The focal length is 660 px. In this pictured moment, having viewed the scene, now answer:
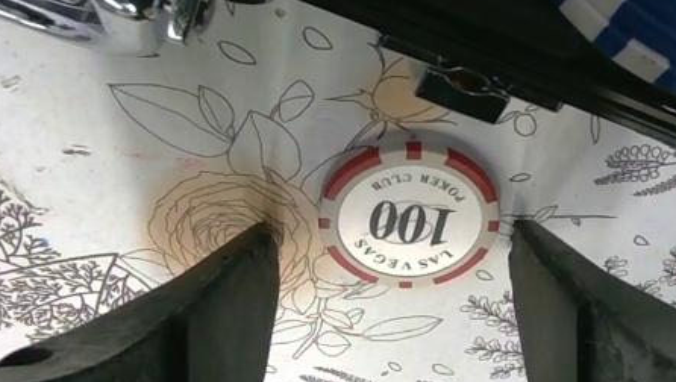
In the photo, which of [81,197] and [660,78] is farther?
[81,197]

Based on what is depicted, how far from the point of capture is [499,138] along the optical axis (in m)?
0.134

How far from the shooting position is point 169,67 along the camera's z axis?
12.8cm

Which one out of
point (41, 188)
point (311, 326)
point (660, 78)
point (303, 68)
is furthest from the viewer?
point (311, 326)

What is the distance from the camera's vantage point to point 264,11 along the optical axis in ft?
0.393

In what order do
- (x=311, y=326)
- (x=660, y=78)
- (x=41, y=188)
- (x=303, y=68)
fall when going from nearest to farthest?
1. (x=660, y=78)
2. (x=303, y=68)
3. (x=41, y=188)
4. (x=311, y=326)

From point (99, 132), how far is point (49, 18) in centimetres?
3.0

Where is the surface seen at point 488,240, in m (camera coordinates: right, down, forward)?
(0.035, 0.011, 0.150)

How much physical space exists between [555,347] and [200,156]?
80mm

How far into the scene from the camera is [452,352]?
17.7cm

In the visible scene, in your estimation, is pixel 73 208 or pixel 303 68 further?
pixel 73 208

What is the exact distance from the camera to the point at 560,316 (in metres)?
0.101

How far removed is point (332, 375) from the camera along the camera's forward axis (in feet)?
0.606

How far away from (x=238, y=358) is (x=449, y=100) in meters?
0.057

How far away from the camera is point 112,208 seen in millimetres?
151

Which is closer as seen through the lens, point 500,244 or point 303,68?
point 303,68

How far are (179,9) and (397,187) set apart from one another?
0.226 ft

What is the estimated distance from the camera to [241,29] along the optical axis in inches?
4.82

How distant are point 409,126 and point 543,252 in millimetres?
37

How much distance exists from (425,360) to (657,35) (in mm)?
126

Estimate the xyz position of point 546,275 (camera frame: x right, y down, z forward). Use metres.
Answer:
(0.036, 0.014, 0.110)

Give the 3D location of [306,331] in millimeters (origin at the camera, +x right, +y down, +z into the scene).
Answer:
(-8, 36, 174)

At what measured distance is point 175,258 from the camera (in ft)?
0.524
